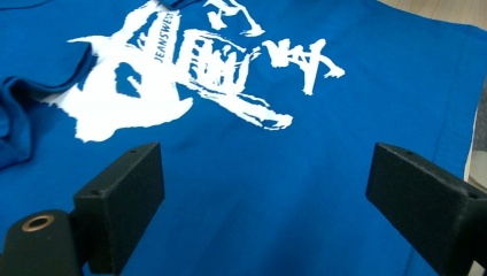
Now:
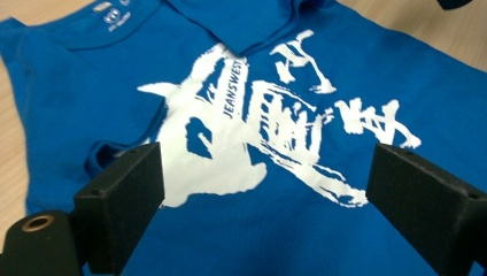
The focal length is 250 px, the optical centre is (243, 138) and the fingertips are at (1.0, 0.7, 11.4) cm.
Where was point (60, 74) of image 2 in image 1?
out of view
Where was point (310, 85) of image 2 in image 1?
[241, 30]
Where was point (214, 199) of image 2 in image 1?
[140, 131]
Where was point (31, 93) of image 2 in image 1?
out of view
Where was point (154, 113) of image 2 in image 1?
[80, 58]
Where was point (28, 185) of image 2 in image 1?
out of view
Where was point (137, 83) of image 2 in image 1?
[67, 37]
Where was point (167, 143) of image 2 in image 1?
[95, 86]
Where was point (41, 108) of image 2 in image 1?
out of view
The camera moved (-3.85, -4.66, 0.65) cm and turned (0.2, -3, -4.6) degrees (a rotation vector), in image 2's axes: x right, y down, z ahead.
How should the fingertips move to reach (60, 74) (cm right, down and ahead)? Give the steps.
Same point in image 1: out of view, so can't triangulate
Depth by eye ≈ 18.2 cm
Right of the camera = (x − centre x) × depth ÷ focal length = (60 − 243) × 18.2 ÷ 250 = -13.3 cm
Down from the camera = (y − centre y) × depth ÷ focal length = (74 − 138) × 18.2 ÷ 250 = -4.7 cm
From the fingertips = (right, down, depth) − fingertips = (-13.3, -4.7, 18.2) − (1.0, 0.7, 11.4) = (-14.3, -5.4, 6.8) cm
Between the fingers? no
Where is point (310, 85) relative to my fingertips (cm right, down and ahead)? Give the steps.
Same point in image 1: (241, 30)
Lens distortion: small
Without the rotation = (241, 30) rotated by (-0.2, 3, 4.6) degrees = (263, 32)
Shift in y = 32 − 85 = -53 px
Pixels from centre = 32 − 138 = -106 px
Depth = (focal length × move down − pixels from centre × move ahead) ÷ shift = (250 × (-4.66) − (-106) × 0.65) ÷ (-53) = (-1165 − (-68.9)) ÷ (-53) = -1096.1 ÷ (-53) = 20.7 cm
Right of the camera = (x − centre x) × depth ÷ focal length = (310 − 243) × 20.7 ÷ 250 = 5.5 cm
Down from the camera = (y − centre y) × depth ÷ focal length = (85 − 138) × 20.7 ÷ 250 = -4.4 cm
From the fingertips = (right, down, depth) − fingertips = (5.5, -4.4, 20.7) − (1.0, 0.7, 11.4) = (4.5, -5.1, 9.3) cm
Between the fingers? no
